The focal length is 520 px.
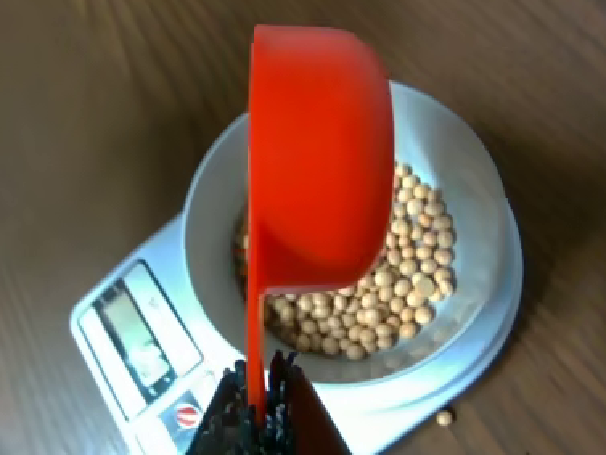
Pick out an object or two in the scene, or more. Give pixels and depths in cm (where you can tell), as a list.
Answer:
- scale (126,327): 27.2 cm
- bowl (463,182): 20.4 cm
- orange-red scoop (319,164)

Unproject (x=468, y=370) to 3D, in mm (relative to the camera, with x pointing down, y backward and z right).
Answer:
(59, -222, 67)

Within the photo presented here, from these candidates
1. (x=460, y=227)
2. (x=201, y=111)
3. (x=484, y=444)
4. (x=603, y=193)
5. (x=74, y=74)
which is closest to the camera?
(x=460, y=227)

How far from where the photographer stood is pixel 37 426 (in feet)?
0.938

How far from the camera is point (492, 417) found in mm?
241

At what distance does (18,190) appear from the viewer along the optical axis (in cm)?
33.7

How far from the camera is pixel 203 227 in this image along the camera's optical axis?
8.43 inches

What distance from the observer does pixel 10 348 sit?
30.4 centimetres

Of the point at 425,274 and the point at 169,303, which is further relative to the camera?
the point at 169,303

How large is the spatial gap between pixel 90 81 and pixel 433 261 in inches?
10.48

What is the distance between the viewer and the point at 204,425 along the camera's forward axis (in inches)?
3.08

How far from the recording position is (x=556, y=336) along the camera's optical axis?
0.245m

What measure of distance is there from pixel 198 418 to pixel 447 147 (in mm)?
168

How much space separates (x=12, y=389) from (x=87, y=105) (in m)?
0.190

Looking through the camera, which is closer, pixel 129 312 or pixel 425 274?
pixel 425 274

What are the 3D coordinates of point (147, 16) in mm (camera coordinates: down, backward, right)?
(-148, -355, -110)

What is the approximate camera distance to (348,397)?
22.3cm

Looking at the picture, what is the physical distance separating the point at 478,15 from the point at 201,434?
11.50 inches
